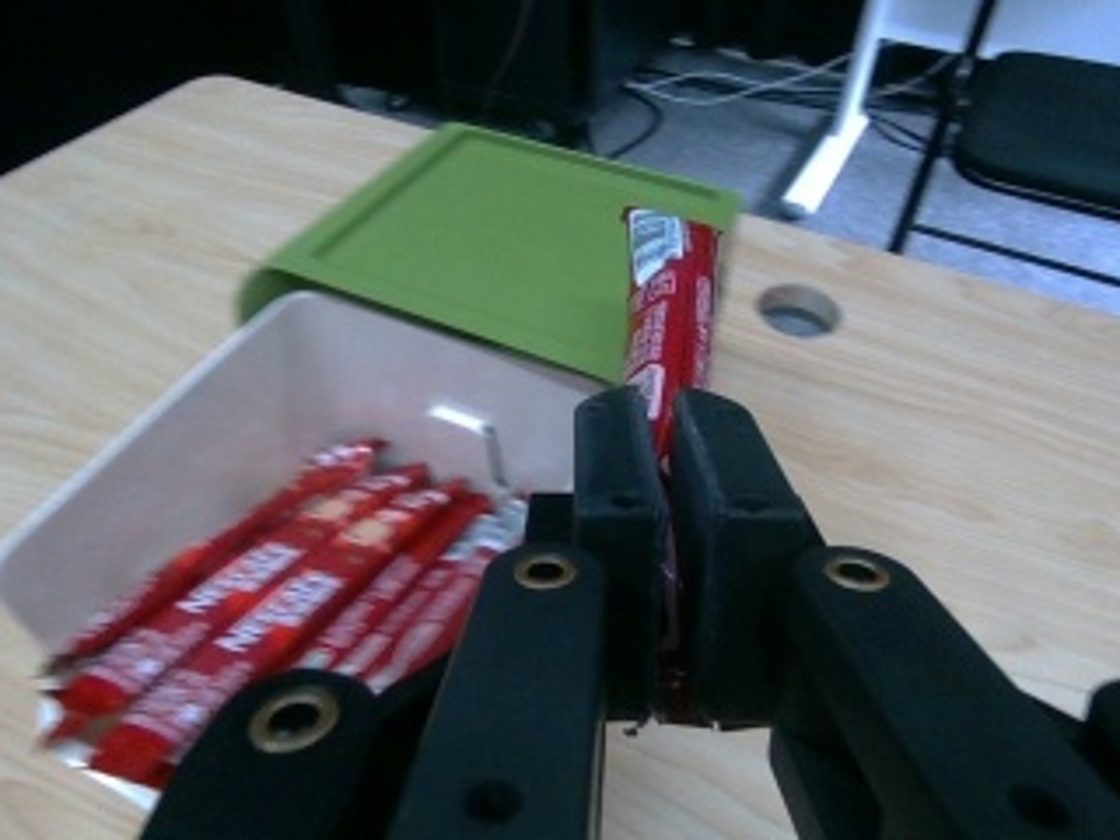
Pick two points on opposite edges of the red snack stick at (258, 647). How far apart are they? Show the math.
Real size ≈ 14.5 cm
Opposite edges: (108, 771), (460, 483)
Apparent size = √((460 − 108)² + (771 − 483)²) = 455 px
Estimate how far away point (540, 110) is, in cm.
179.4
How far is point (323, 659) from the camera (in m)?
0.227
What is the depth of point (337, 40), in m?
1.906
